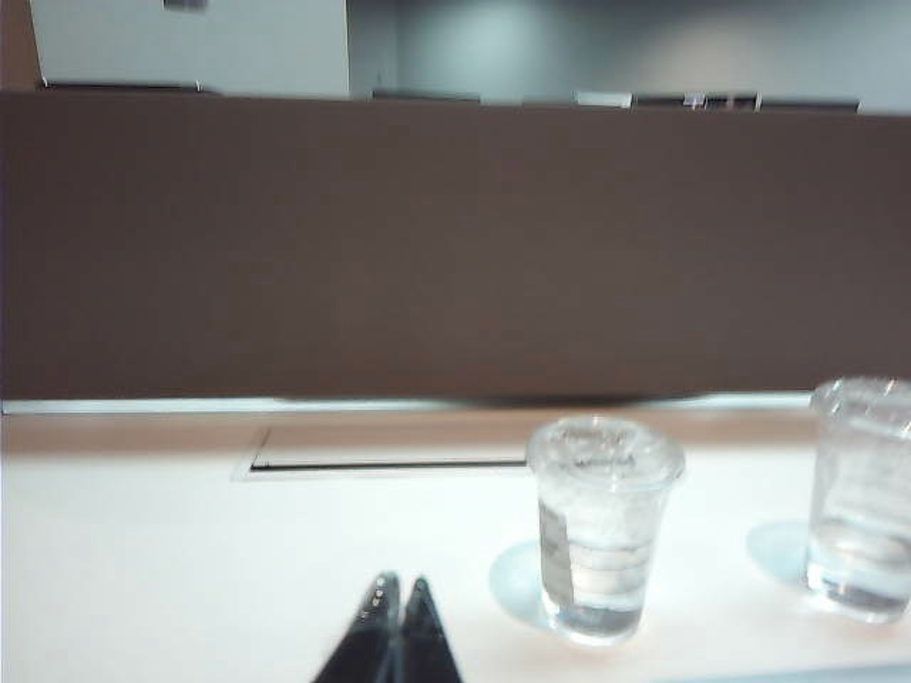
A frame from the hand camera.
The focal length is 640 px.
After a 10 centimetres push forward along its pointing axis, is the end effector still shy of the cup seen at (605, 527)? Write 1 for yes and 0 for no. 1
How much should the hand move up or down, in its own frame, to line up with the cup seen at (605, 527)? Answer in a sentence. Shift 20.1 centimetres down.
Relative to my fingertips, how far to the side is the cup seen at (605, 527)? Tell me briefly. 8.9 centimetres to the right, more or less.
